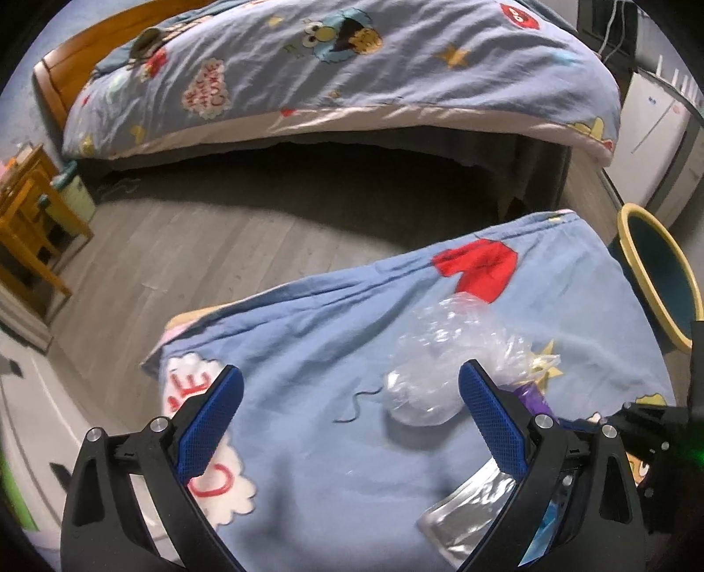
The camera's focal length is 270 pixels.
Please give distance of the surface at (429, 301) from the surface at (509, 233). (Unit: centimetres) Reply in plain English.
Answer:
The 3D distance between the surface at (429, 301) and the surface at (509, 233) comes to 12.2 centimetres.
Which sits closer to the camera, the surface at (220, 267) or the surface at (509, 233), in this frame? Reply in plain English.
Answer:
Of the surface at (220, 267) and the surface at (509, 233), the camera is closer to the surface at (509, 233).
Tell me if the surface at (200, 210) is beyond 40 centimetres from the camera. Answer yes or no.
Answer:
yes
